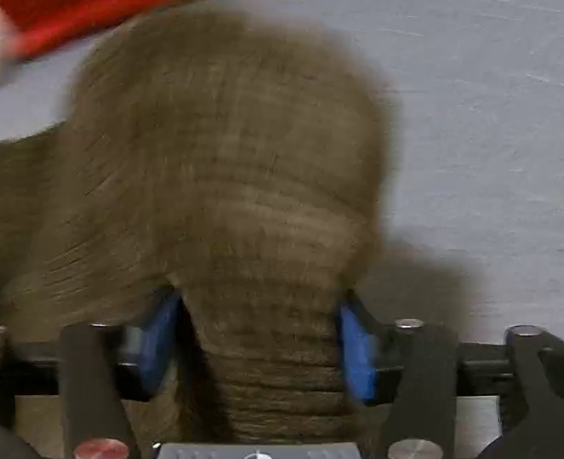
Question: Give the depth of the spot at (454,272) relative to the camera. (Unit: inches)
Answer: ~12.6 in

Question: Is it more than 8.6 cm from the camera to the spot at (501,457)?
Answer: no

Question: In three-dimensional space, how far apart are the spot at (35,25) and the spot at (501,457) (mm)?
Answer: ~1054 mm

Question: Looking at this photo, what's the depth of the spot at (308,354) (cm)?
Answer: ~12.8 cm

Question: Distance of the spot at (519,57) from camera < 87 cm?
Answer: yes

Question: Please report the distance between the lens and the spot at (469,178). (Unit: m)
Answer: ~0.366 m

